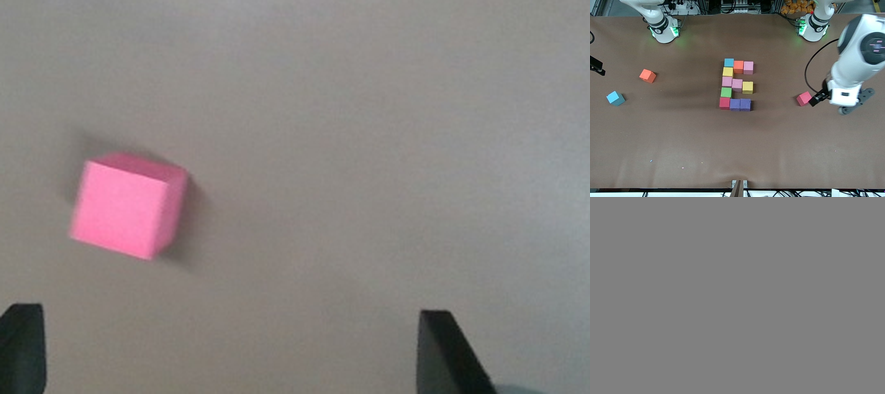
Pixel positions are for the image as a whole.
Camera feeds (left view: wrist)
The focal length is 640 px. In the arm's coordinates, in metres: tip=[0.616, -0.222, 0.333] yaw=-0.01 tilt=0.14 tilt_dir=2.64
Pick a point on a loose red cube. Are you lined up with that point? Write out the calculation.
Loose red cube: at (129, 205)
Where the gripper would land: (313, 170)
Gap right in the picture ~ -0.129 m
Gap up in the picture ~ -0.016 m
Picture right, in the arm's axes = (cos(yaw), sin(yaw)) = (cos(-0.01), sin(-0.01)) = (1.000, -0.010)
Picture up, in the arm's axes = (-sin(yaw), cos(yaw)) = (0.010, 1.000)
Move = gap right * picture right + gap up * picture up = -0.129 * (1.000, -0.010) + (-0.016) * (0.010, 1.000) = (-0.129, -0.015) m
Target = tip + move = (0.616, -0.222) + (-0.129, -0.015) = (0.487, -0.237) m
Distance to move = sqrt((-0.129)**2 + (-0.015)**2) = 0.130 m
Lined up (within 0.02 m)? 0.130 >= 0.02, so no
